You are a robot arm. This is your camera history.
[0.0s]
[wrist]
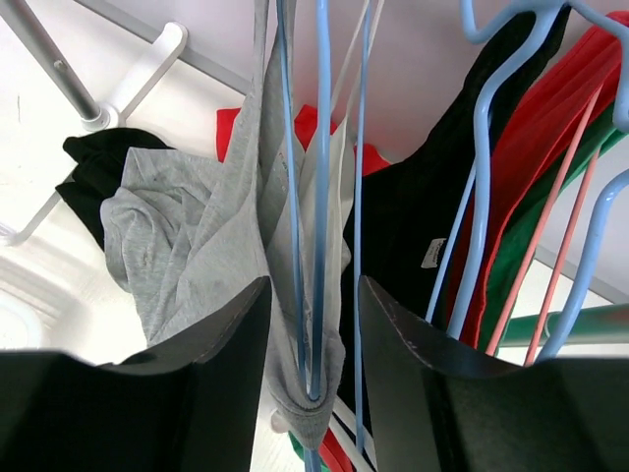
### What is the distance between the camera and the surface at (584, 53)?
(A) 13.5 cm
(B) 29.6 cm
B

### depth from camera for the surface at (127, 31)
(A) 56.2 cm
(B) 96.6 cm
A

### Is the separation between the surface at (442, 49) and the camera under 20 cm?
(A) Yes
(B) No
B

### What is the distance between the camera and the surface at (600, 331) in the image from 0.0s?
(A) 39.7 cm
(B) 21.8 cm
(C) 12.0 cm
B

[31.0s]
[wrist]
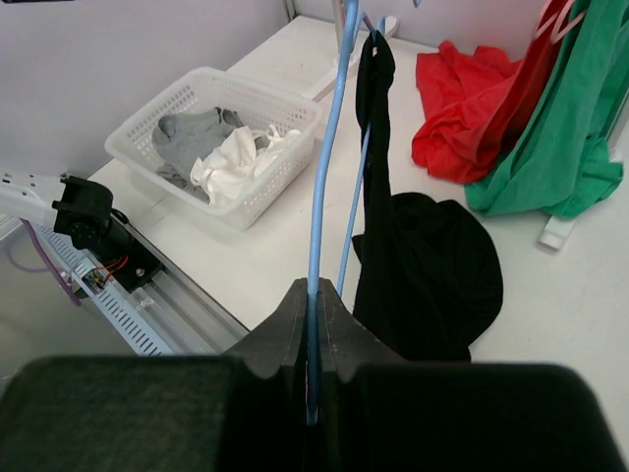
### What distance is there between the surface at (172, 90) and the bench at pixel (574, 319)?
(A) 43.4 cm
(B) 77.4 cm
B

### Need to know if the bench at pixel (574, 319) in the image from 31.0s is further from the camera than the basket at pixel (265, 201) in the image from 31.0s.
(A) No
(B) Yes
A

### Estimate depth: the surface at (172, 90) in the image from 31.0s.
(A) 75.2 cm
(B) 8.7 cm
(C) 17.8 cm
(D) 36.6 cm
A

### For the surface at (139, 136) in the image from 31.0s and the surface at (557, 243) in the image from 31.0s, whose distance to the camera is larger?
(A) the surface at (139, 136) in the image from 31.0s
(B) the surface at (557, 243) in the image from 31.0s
A

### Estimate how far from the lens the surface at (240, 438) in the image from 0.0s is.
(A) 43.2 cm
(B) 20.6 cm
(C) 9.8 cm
C

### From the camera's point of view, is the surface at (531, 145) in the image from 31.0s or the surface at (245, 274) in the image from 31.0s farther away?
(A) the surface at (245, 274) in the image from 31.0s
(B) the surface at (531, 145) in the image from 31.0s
A

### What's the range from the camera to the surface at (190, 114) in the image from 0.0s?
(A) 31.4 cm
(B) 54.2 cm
B

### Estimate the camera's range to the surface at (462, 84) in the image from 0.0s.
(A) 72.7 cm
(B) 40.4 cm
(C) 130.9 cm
B

